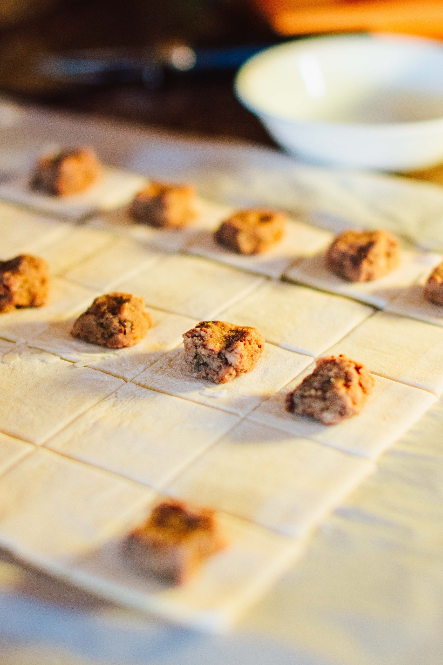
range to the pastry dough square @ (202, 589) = 291mm
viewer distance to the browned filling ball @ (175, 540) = 293mm
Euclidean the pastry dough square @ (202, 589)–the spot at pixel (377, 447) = 76mm
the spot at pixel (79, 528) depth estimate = 310mm
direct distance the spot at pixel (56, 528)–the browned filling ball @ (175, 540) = 39mm
